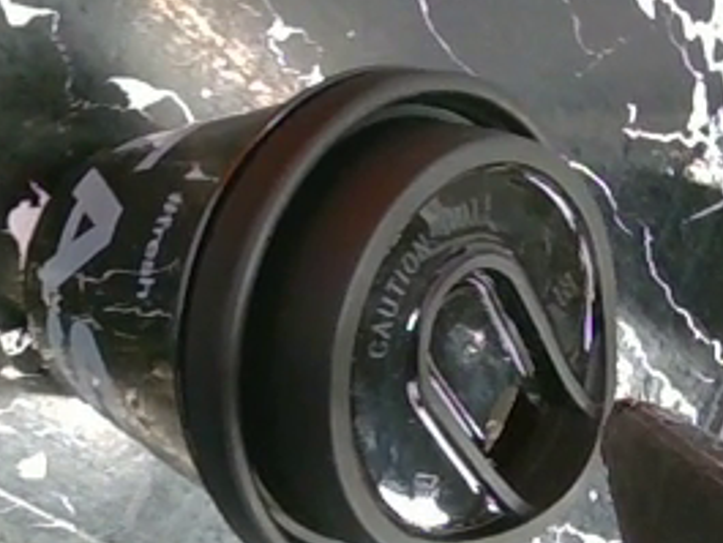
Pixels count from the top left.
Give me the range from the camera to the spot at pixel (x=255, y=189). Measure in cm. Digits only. 15.6
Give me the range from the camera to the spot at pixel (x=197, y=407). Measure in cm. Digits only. 15.5
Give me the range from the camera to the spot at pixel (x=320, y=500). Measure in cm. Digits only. 15.7
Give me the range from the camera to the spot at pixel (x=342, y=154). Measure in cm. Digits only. 16.2
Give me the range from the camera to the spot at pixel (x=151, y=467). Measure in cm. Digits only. 26.5
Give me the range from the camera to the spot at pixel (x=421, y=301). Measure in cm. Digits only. 16.0
